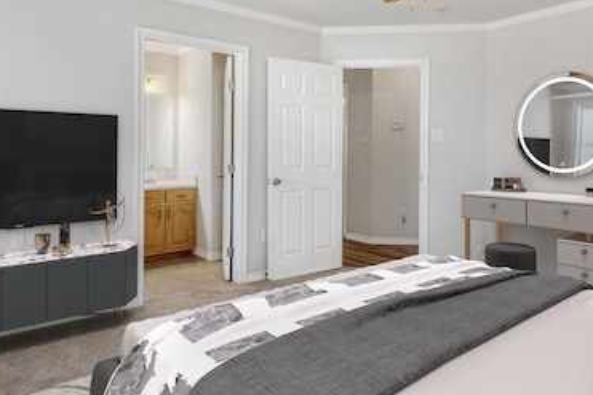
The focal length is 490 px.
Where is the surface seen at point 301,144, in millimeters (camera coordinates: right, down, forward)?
(52, -514, 4610)

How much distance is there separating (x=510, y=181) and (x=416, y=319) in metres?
3.15

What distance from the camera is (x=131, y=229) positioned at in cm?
375

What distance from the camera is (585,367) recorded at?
1.40m

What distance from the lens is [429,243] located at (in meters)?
4.86

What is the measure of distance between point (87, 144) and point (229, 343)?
2.43m

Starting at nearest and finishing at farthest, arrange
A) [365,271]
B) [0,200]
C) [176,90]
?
[365,271]
[0,200]
[176,90]

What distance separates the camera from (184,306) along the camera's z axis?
3848 mm

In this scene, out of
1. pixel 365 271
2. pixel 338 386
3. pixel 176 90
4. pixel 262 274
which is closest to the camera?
pixel 338 386

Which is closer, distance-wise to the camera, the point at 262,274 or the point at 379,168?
the point at 262,274

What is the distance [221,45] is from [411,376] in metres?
3.48

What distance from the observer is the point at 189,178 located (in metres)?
5.75

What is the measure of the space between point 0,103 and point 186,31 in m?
1.46

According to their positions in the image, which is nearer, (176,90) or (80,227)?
(80,227)

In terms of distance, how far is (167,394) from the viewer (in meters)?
1.39

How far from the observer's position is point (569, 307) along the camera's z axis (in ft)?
6.22

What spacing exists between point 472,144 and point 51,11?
3789 millimetres

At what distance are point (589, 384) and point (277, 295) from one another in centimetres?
109

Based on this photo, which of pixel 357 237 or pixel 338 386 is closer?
pixel 338 386

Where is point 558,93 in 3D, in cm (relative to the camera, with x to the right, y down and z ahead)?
(234, -93, 415)

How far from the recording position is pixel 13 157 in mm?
3172

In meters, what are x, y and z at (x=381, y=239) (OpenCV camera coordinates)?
(1.13, 0.53, 6.44)

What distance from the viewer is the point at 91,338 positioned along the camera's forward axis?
130 inches
